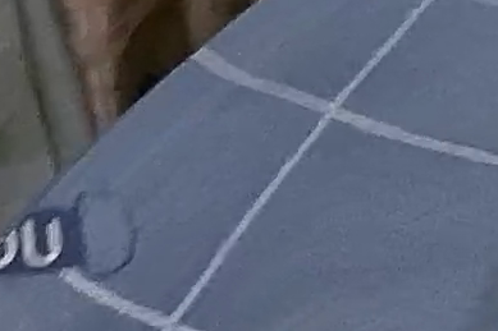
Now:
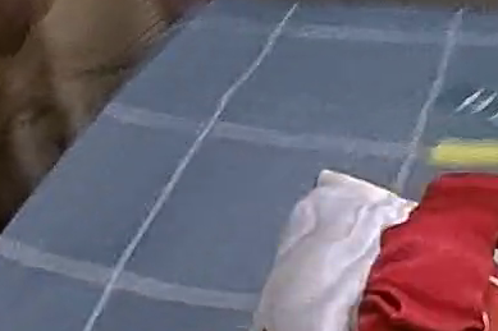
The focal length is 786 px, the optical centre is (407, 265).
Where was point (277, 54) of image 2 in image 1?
out of view
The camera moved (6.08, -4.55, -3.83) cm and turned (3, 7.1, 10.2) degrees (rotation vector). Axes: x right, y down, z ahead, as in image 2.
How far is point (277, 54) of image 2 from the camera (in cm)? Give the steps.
In image 1: out of view, so can't triangulate
Depth: about 51.5 cm
